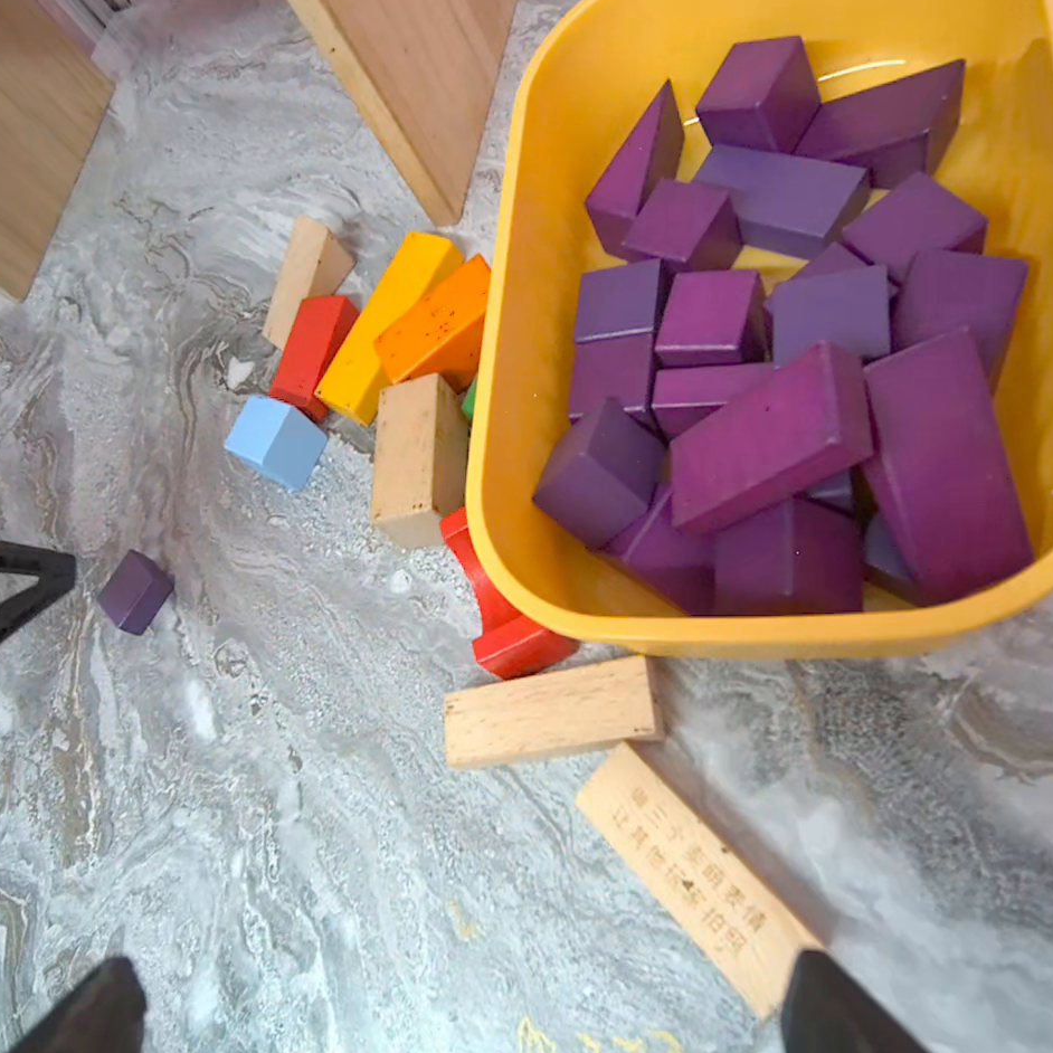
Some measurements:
Prompt: If the purple brick at (937,472) were knocked directly away from the purple cube at (758,103), would it slide toward the right or left edge of the picture?
[a] right
[b] left
Response: [a]

Prompt: Approaching the purple brick at (937,472) to sweep it over to the purple cube at (758,103): come at it from the left or right, in camera terms?
[a] left
[b] right
Response: [b]

